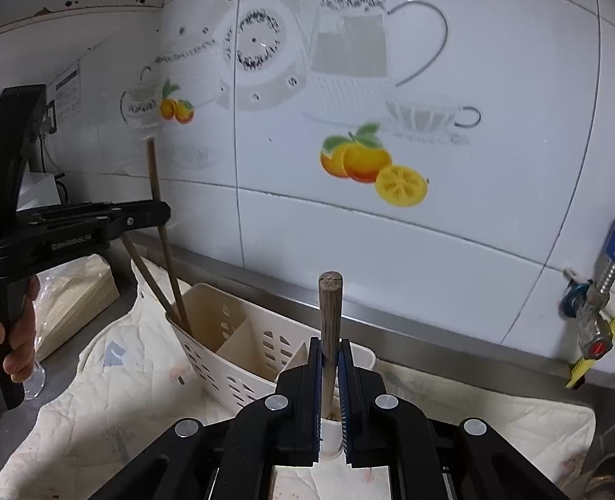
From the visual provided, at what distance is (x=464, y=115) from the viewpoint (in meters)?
0.185

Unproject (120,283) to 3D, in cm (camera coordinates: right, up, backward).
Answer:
(-38.9, -6.0, -50.5)

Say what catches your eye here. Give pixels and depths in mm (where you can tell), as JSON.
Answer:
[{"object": "chopstick", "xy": [154, 175]}, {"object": "caddy", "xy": [233, 359]}, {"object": "cream quilted cloth", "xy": [92, 406], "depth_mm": 274}]

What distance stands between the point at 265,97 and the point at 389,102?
118 millimetres

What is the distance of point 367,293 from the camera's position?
1.009 feet

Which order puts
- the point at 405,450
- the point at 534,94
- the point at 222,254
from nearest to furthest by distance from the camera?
the point at 405,450 < the point at 534,94 < the point at 222,254

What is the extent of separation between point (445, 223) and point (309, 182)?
0.435 ft

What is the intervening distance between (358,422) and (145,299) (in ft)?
1.513

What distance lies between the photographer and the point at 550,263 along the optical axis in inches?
7.79

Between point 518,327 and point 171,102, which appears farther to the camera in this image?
point 171,102

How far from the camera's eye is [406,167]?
0.228 meters

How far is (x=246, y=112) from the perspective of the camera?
0.265 meters

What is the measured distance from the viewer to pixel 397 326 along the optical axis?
290 millimetres

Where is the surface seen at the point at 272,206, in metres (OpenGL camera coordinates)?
(-0.037, 0.047, -0.308)

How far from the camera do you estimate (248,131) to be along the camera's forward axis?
27.6 centimetres

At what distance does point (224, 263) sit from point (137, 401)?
0.231 m

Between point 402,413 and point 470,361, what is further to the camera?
point 470,361

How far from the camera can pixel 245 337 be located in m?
0.279
